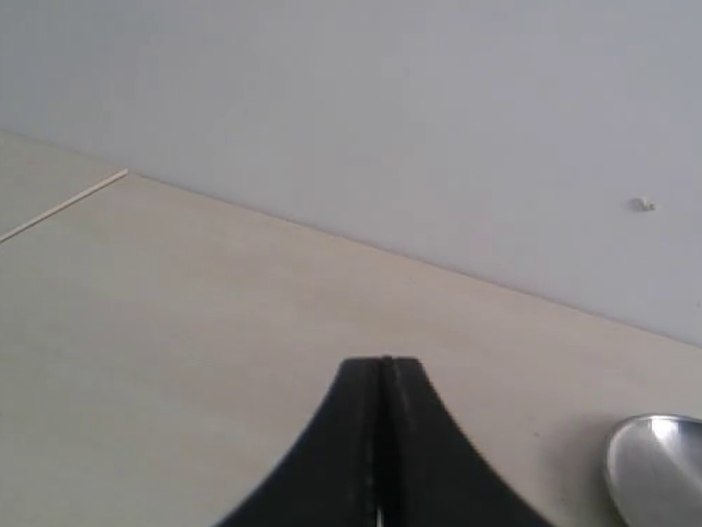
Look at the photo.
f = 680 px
The distance between the lens and the point at (635, 241) is 65.3 cm.
The distance between the lens and the point at (221, 225) is 69.3 cm.
The distance between the lens and the point at (534, 103) is 61.1 cm.
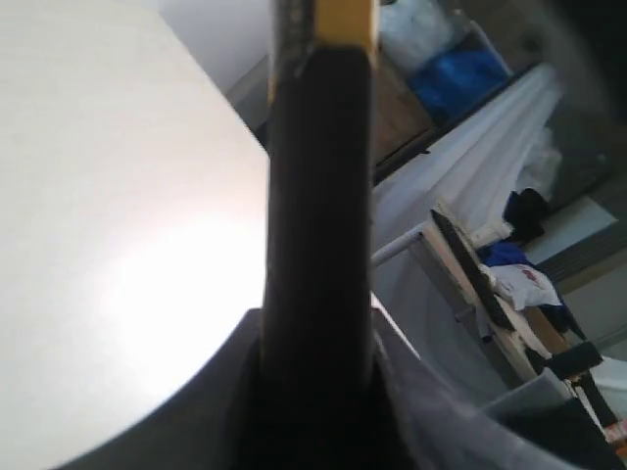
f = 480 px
The distance between the lens and the point at (442, 70) is 281.1 cm.
The distance between the lens and the point at (108, 309) is 36.6 cm.
The distance between the lens and the point at (585, 241) is 355.2 cm.
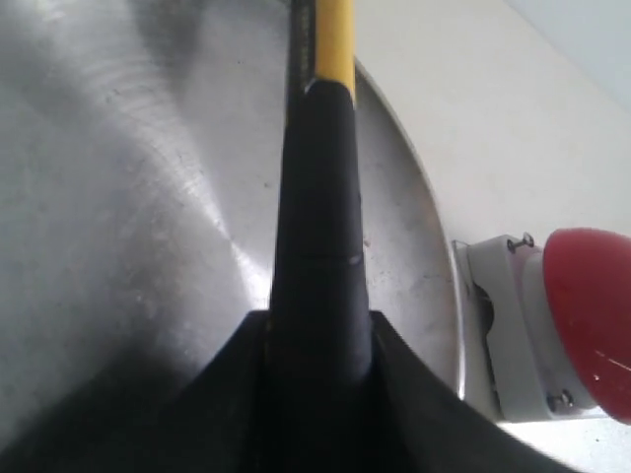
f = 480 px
The distance between the lens and the point at (35, 447) is 10.0 cm.
The distance between the lens and the point at (181, 359) is 12.8 cm.
The distance between the lens and the point at (128, 342) is 12.0 cm.
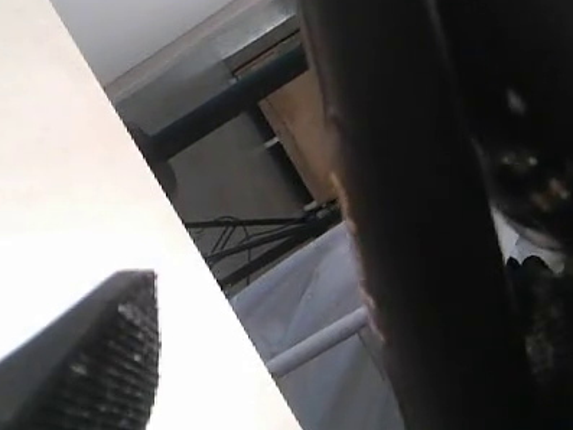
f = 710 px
The distance between the lens and the point at (165, 28) is 126.2 cm.
The distance between the lens and the point at (195, 176) is 288.6 cm.
The distance between the lens and the point at (139, 32) is 121.2 cm.
